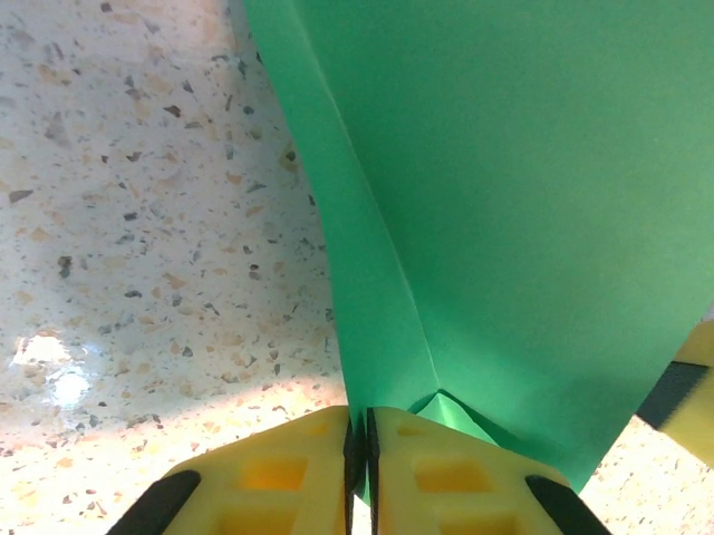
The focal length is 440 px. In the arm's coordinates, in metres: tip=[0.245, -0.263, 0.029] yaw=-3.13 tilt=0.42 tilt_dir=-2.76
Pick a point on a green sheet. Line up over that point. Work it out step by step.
Green sheet: at (507, 155)
Going straight down, the gripper lands at: (333, 379)
Offset right in the picture ≈ 0.038 m
Offset up in the picture ≈ 0.055 m
Picture right, in the arm's axes = (cos(yaw), sin(yaw)) = (cos(-3.13), sin(-3.13)) = (-1.000, -0.012)
Picture up, in the arm's axes = (-sin(yaw), cos(yaw)) = (0.012, -1.000)
Move = offset right · picture right + offset up · picture up = 0.038 · (-1.000, -0.012) + 0.055 · (0.012, -1.000) = (-0.037, -0.055) m
Target = tip + move = (0.245, -0.263) + (-0.037, -0.055) = (0.208, -0.318) m
Length of the move = √((-0.037)² + (-0.055)²) = 0.066 m
Already lined up (within 0.02 m)? 0.066 ≥ 0.02, so no
